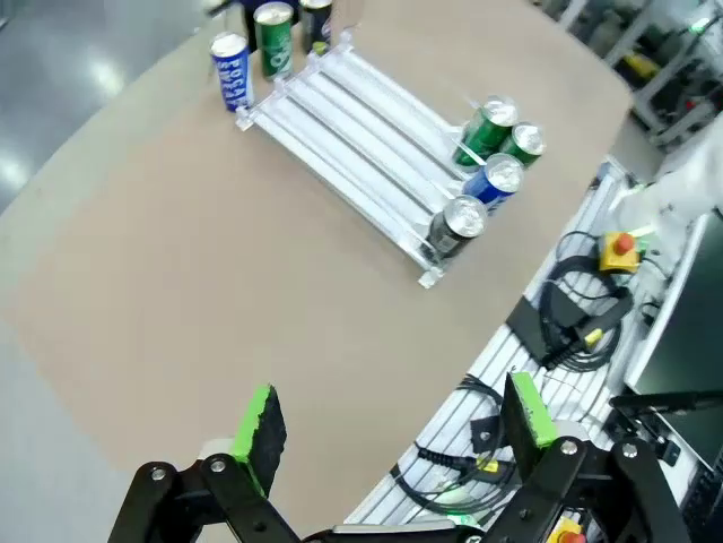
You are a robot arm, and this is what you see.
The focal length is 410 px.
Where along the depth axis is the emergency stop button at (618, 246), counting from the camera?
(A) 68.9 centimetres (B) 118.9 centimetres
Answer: A
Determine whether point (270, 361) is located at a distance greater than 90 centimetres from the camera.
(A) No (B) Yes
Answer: A
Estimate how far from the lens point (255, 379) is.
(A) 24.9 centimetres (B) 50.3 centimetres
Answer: B
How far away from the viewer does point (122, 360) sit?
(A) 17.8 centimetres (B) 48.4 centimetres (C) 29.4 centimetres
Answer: B
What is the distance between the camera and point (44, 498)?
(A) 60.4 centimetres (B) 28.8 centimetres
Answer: A
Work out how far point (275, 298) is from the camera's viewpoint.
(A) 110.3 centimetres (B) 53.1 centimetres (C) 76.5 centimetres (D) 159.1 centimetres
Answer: B
